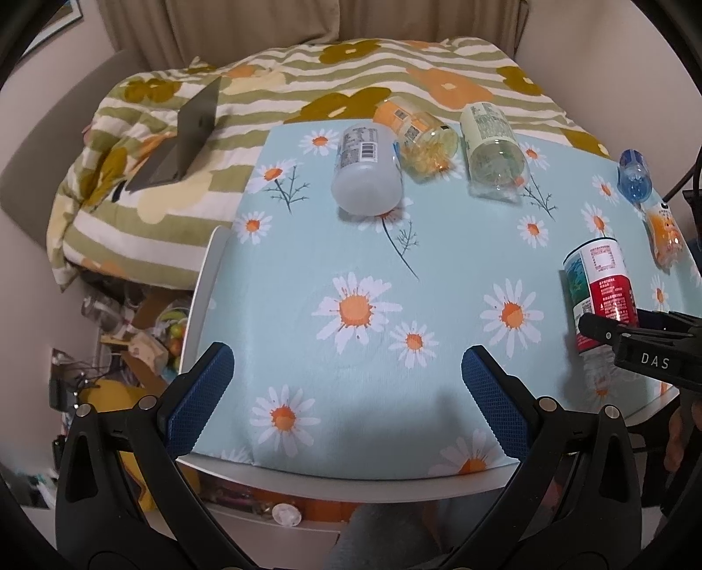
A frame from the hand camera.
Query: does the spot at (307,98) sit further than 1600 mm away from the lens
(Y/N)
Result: N
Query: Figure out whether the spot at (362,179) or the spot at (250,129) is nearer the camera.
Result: Closer: the spot at (362,179)
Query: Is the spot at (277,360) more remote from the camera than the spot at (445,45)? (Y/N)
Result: N
